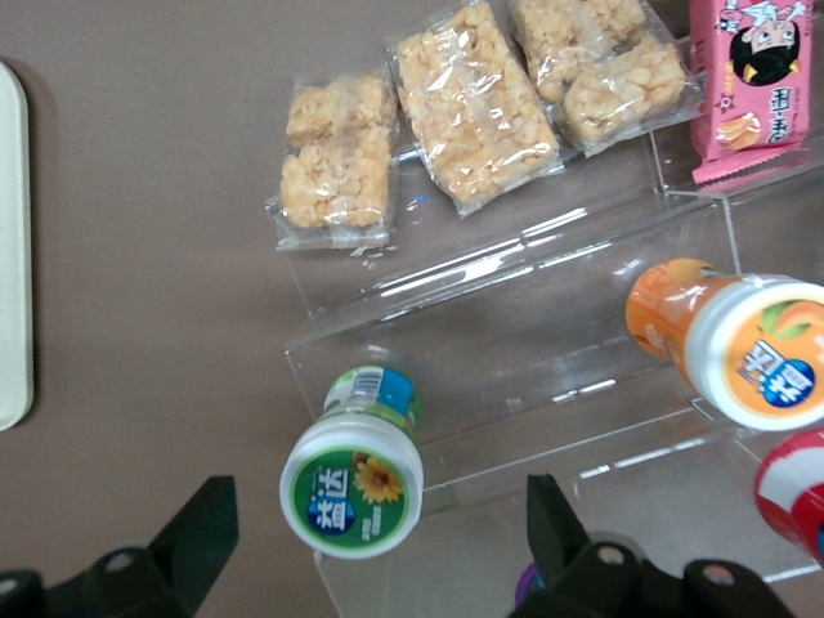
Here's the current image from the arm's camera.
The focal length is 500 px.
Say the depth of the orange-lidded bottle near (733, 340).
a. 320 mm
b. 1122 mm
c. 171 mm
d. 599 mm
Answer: c.
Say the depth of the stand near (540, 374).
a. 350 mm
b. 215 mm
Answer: a.
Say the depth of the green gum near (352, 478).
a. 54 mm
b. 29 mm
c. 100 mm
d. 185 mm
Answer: d.
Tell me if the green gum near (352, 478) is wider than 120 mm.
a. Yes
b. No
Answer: b.
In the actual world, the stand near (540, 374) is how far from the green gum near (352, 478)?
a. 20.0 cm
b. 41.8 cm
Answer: a.
